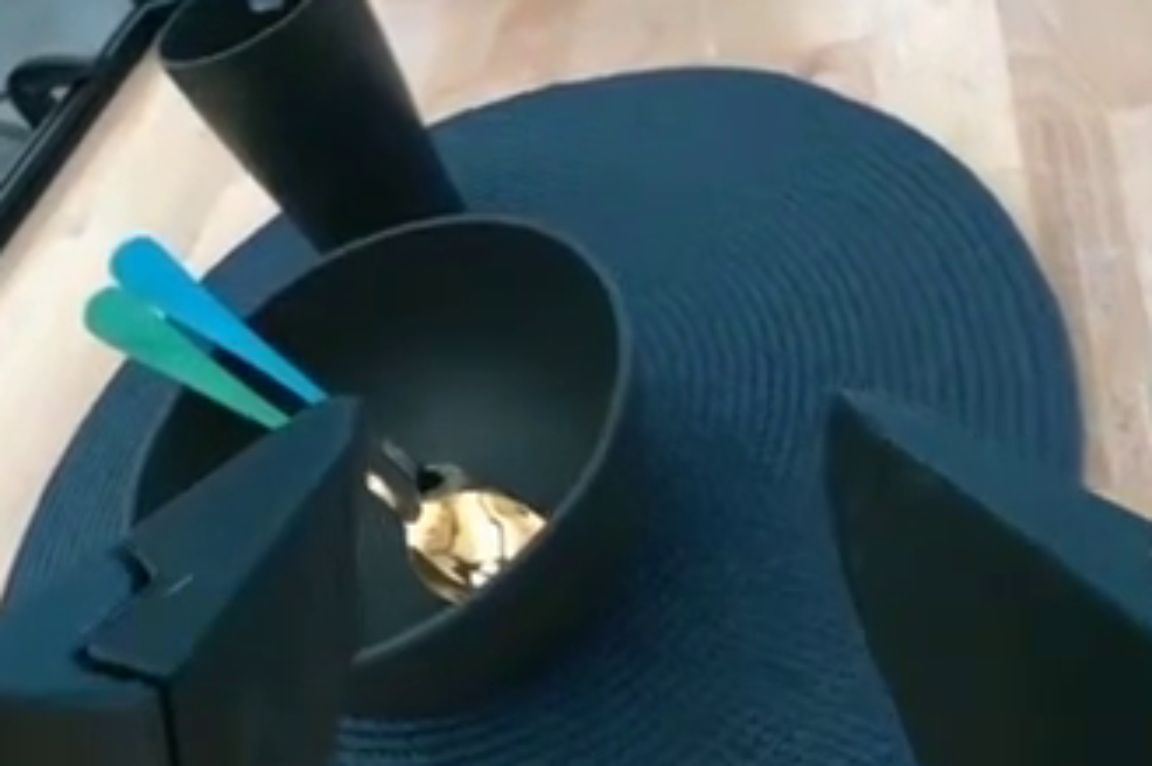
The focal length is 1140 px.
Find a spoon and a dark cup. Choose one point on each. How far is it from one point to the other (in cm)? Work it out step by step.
Spoon: at (467, 526), depth ≈ 31.7 cm
Dark cup: at (288, 78), depth ≈ 40.5 cm
Gap in the image plane ≈ 15.2 cm
Depth gap = 40.5 - 31.7 = 8.8 cm
Total distance = √(gap in the image plane² + depth gap²) = √(15.2² + 8.8²) = 17.6 cm
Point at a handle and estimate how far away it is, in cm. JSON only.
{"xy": [148, 274], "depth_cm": 35.4}
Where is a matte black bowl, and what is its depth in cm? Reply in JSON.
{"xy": [453, 323], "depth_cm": 35.8}
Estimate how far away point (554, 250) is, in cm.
31.9
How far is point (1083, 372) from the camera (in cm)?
30.6
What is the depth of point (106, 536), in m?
0.420
